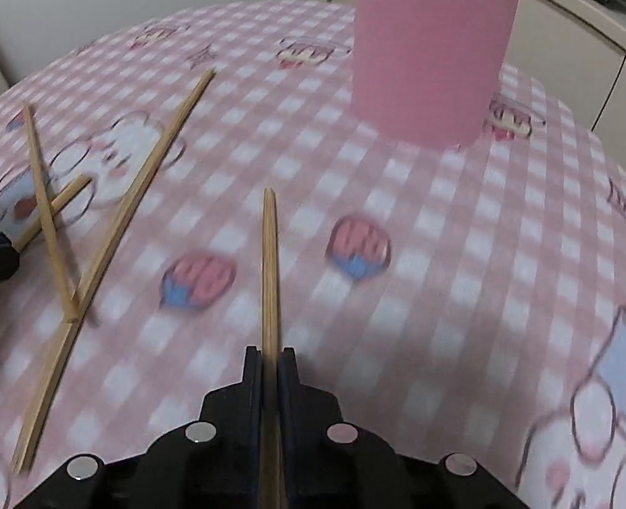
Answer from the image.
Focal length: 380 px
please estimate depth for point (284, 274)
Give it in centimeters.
14.7 cm
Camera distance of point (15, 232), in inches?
6.2 in
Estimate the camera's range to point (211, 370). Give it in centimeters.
12.5 cm
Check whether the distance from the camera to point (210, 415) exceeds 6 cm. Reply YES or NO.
YES
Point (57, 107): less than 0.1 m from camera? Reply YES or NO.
NO
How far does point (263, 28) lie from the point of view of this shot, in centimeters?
27.7 cm
